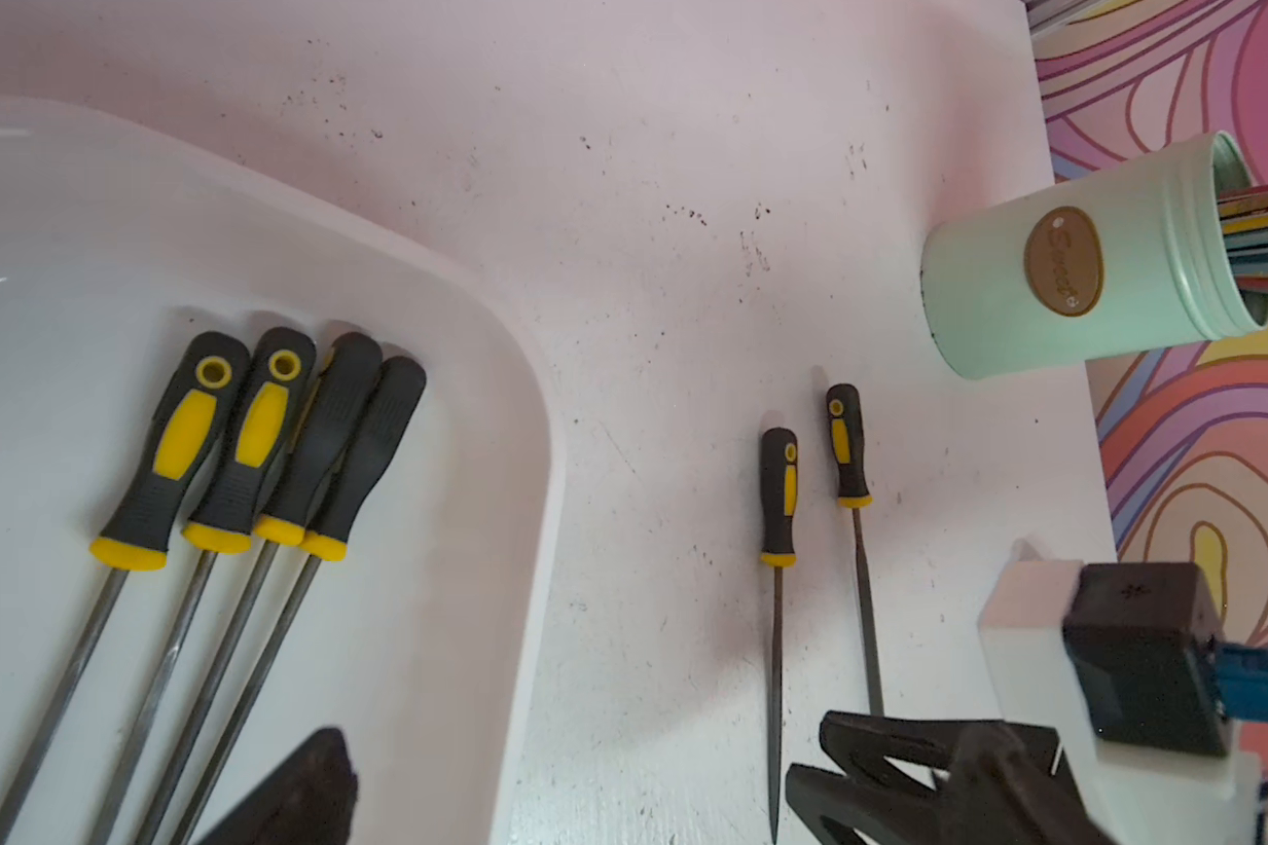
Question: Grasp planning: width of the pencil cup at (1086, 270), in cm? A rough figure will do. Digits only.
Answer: 10

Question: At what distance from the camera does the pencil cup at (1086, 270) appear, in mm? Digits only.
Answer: 381

